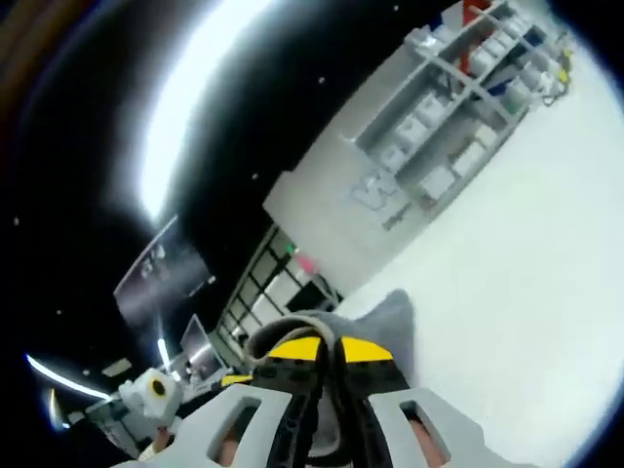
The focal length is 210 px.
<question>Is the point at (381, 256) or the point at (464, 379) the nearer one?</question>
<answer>point at (464, 379)</answer>
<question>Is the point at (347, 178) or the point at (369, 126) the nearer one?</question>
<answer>point at (369, 126)</answer>
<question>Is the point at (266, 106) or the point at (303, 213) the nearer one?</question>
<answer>point at (266, 106)</answer>
